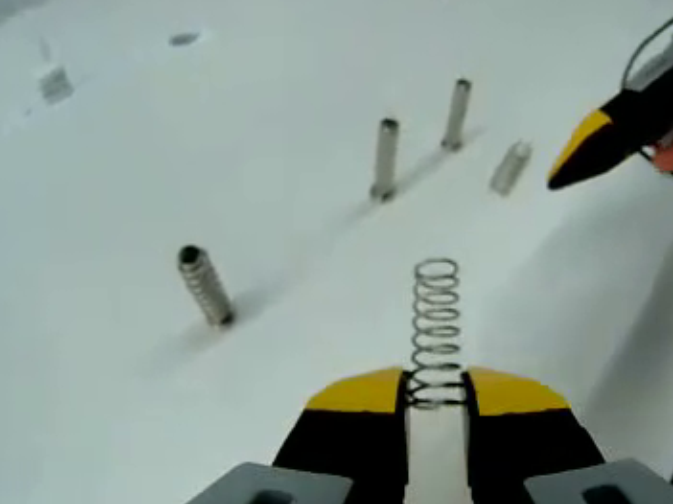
Distance to pixel (186,140) exceeds distance to pixel (664,439) by how much in mm?

153

Could you check if pixel (411,163) is closer to the camera than 100mm? True or false?

False

So is pixel (301,69) further from the camera than 200mm, would you say? True or false?

True

Depth of pixel (576,351) from the viewer in mm?

194

Quick check: how far is pixel (576,351) from pixel (664,439) in mm?

79

How far off is pixel (139,470) from whoever took this picture in mm?

167

Need depth of pixel (288,171) from the camera. [mm]

283

Determine the distance from pixel (411,163) to pixel (186,140). [mm]

179

